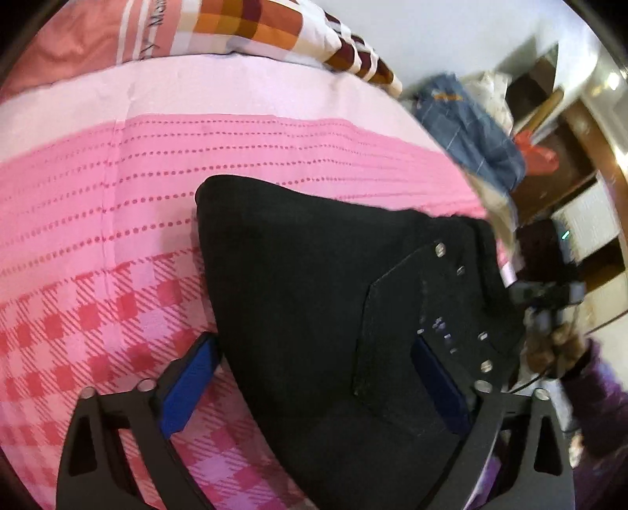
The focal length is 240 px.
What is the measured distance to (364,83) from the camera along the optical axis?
401mm

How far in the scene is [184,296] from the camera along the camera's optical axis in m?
0.111

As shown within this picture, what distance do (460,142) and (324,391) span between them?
2.675 feet

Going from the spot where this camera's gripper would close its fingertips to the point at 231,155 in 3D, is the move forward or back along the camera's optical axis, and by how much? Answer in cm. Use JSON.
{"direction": "forward", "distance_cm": 3.1}

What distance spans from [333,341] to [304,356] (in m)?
0.016

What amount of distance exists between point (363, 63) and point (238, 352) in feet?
1.793

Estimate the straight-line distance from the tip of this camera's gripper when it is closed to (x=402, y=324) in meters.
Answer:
0.052

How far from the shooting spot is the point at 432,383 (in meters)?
0.082

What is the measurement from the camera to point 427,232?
168 millimetres

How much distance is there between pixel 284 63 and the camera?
287 mm

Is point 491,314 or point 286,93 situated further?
point 286,93

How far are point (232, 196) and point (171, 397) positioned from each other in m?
0.088

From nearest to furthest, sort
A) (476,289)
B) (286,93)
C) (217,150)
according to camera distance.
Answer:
(217,150) → (476,289) → (286,93)

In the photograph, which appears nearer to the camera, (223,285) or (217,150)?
(223,285)

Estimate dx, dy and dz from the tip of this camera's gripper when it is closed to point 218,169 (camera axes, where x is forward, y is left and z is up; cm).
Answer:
(2.1, 6.7, 10.2)

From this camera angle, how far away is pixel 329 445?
0.091 metres

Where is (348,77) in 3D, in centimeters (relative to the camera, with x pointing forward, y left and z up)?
(35.7, -6.6, 36.0)

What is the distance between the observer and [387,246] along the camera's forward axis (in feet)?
0.463

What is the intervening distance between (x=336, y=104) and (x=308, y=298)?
295mm

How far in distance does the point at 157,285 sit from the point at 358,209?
119 mm

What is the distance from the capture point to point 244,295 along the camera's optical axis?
0.100 metres

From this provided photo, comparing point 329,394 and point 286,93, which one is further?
point 286,93

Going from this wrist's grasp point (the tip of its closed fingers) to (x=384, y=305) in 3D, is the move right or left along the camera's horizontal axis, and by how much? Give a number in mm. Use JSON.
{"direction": "right", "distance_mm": 40}

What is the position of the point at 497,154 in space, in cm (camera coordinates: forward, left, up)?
(58.5, -63.5, 38.2)

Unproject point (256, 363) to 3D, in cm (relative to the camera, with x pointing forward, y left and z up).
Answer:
(9.4, 2.5, -4.2)

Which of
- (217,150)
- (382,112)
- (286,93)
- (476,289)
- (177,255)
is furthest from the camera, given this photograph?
(382,112)

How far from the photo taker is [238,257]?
10.2 centimetres
